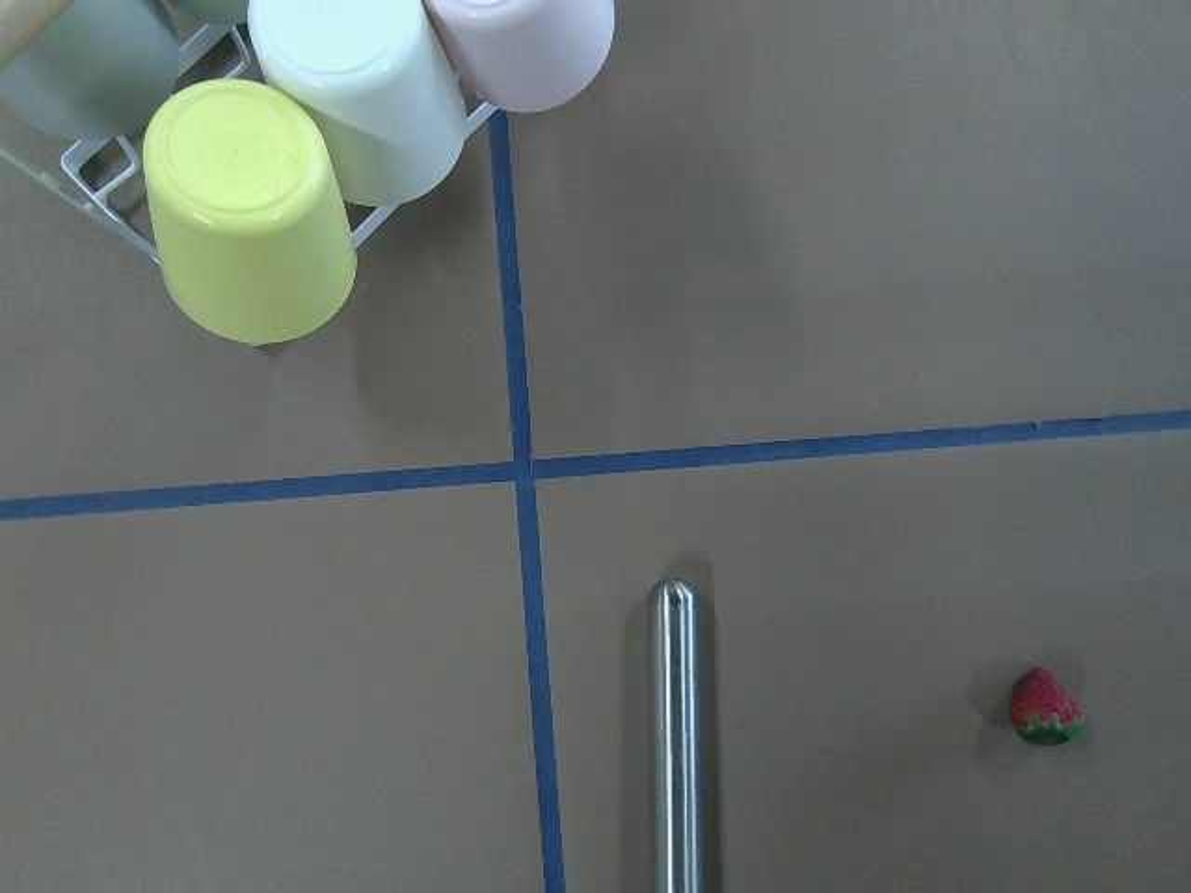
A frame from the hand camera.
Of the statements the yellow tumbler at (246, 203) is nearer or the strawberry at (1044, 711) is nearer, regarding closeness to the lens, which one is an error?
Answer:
the strawberry is nearer
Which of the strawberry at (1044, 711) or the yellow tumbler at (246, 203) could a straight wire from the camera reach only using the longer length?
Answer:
the strawberry
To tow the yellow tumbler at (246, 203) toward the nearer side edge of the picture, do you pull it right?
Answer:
no
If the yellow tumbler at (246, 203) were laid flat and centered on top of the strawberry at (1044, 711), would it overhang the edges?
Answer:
yes
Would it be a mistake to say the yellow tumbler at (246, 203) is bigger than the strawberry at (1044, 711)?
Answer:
no
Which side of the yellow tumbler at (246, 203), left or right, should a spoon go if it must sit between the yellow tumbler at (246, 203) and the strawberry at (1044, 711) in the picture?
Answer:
right
